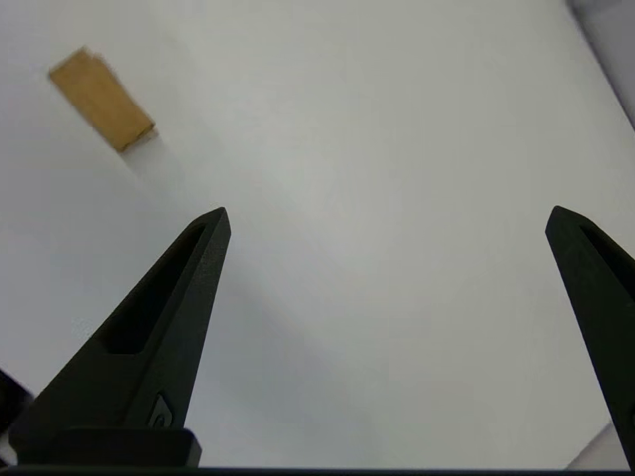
the slab at (100, 99) width (meters): 0.035
distance camera to the slab at (100, 99) (meters): 0.284
